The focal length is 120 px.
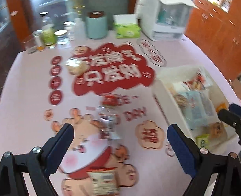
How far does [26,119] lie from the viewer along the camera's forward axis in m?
0.319

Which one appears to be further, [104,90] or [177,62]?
[177,62]

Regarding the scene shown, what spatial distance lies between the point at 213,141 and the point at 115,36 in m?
0.650

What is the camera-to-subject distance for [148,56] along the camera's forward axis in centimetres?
52.0

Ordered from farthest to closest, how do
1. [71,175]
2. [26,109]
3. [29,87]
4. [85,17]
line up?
[85,17]
[29,87]
[26,109]
[71,175]

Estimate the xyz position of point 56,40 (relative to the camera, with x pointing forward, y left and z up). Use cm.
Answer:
(51.5, 33.5, 29.6)

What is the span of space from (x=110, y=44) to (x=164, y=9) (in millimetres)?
331

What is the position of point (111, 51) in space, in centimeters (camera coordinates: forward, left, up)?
(51.9, 4.1, 20.9)

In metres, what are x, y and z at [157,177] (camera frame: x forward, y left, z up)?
(0.270, -0.101, -0.219)

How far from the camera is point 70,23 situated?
0.478 m

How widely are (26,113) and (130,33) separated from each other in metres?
0.597

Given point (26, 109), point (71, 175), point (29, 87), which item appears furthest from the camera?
point (29, 87)

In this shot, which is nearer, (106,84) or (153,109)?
(153,109)

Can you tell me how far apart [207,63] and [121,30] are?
1.724 ft

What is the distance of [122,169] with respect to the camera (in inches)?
11.02

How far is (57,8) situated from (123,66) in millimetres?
477

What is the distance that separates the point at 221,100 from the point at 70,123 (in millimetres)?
530

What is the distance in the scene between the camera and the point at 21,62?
461mm

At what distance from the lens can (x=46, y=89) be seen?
0.389 m

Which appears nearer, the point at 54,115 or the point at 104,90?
the point at 54,115

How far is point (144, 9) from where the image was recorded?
512 mm

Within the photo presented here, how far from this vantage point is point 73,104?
1.210ft

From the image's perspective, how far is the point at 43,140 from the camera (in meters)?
0.295
